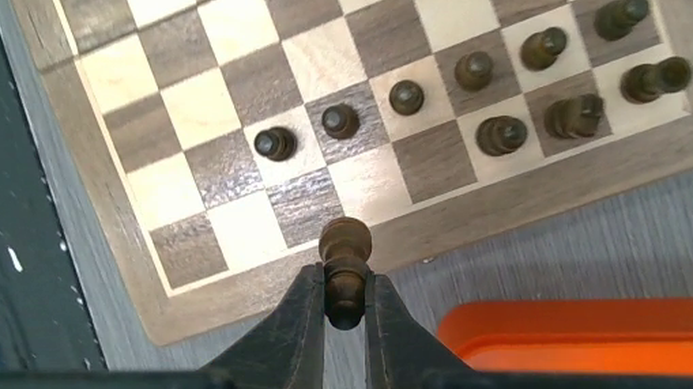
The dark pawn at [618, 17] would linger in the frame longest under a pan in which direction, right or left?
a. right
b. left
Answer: a
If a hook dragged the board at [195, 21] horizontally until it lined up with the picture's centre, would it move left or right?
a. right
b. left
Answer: a
